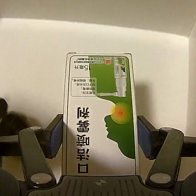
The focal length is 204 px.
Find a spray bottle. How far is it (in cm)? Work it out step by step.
Position in the image: (101, 109)
Endpoints: (63, 114), (136, 114)
Span in the image = 136 - 63 = 73 px
Real span: about 5.0 cm
Distance from the camera = focal length * real span / span in the image = 204 * 5.0 / 73 = 14.0 cm
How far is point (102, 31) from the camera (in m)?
0.287
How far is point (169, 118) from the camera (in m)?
0.222
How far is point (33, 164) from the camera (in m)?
0.065
